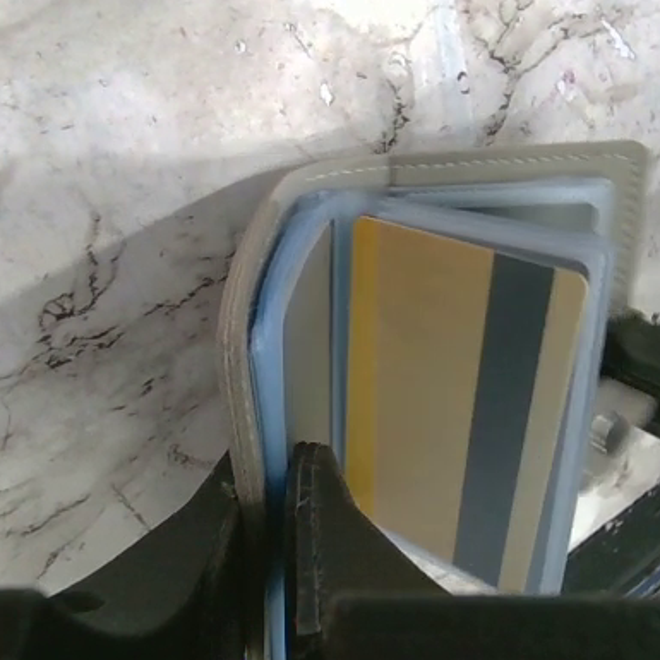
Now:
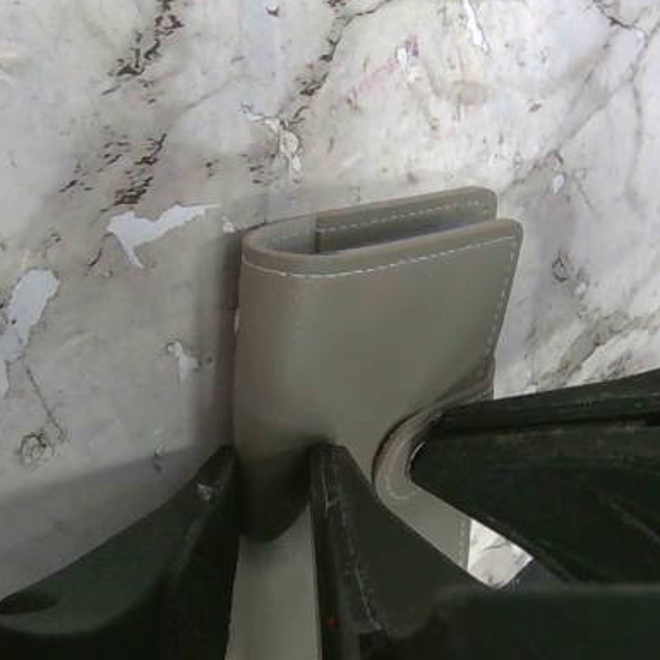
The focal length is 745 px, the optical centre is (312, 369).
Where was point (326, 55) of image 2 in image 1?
[504, 105]
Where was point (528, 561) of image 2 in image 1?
out of view
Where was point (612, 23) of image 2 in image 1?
out of view
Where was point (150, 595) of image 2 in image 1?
on the gripper
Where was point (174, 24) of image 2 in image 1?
[404, 121]
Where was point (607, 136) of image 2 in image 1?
out of view
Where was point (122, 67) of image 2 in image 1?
[376, 155]
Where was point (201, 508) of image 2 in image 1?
on the gripper
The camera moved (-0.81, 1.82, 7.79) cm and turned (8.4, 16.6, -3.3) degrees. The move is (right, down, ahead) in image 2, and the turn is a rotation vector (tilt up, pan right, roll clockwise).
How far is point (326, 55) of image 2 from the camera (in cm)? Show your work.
In image 1: (504, 105)
Lens distortion: small
With the camera's turn undone = (504, 105) rotated by (-8.4, -16.6, 3.3) degrees = (292, 234)
Shift in y = 234 - 55 = 179 px
Pixels from centre = 234 - 369 = -135 px
Depth = (focal length * move down - pixels from centre * move ahead) / shift = (745 * 1.82 - (-135) * 7.79) / 179 = (1355.9 - (-1051.65)) / 179 = 2407.55 / 179 = 13.5 cm
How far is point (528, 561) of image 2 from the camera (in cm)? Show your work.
In image 1: out of view, so can't triangulate
Depth ~ 28.9 cm
